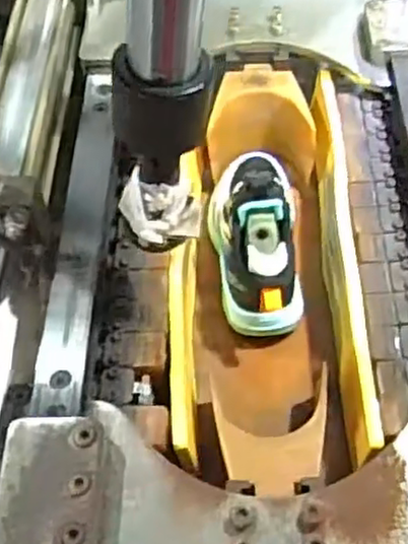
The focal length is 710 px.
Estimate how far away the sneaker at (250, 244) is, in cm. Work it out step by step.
Opposite edges: (247, 152), (260, 337)
Actual size across the line of sight ≈ 17.2 cm
Size in pixels = √((260 − 247)² + (337 − 152)²) = 185 px
Distance = focal length × actual size ÷ size in pixels = 710 × 17.2 ÷ 185 = 66.0 cm
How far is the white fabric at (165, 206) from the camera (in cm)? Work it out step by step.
Opposite edges: (118, 207), (202, 207)
Actual size across the line of sight ≈ 5.7 cm
Size in pixels = 202 − 118 = 84 px
Distance = focal length × actual size ÷ size in pixels = 710 × 5.7 ÷ 84 = 48.2 cm
